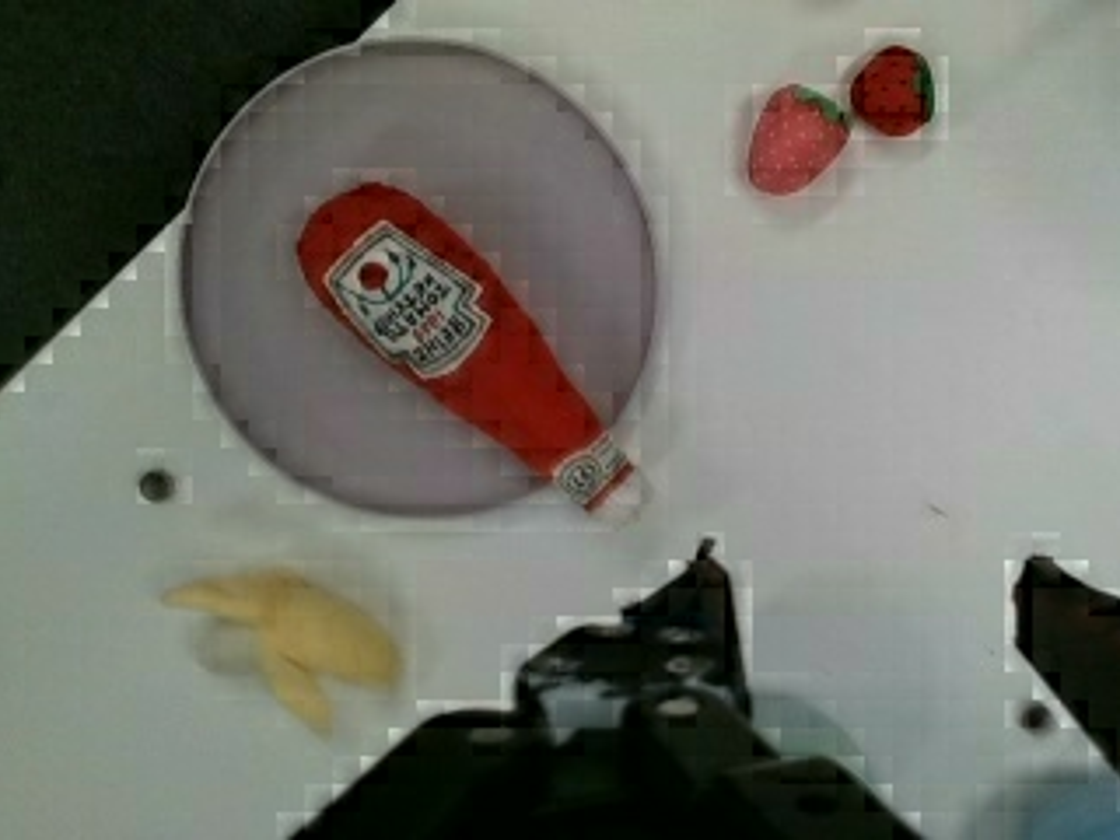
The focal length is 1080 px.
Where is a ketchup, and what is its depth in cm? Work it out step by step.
Pixel: (404, 281)
Edges: (323, 208), (638, 497)
Size in the image = sqrt((638 - 323)^2 + (497 - 208)^2) = 427 px
True size: about 20.7 cm
Depth = focal length * true size / size in the image = 1080 * 20.7 / 427 = 52.4 cm
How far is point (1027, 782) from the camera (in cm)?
57.1
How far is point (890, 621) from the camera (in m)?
0.575
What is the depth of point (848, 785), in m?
0.089
